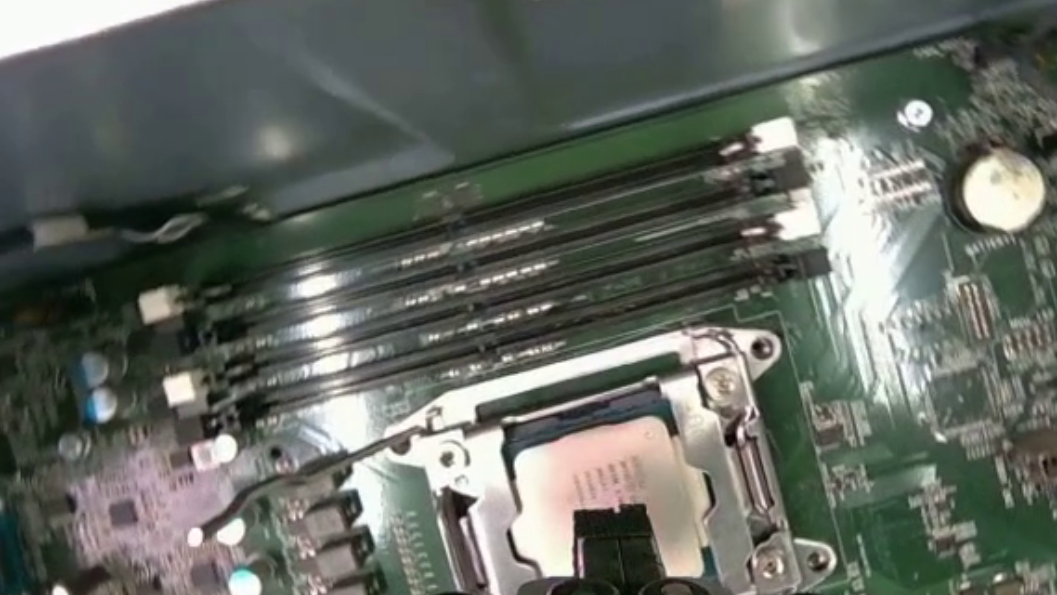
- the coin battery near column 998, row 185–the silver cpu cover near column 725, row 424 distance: 8.8cm
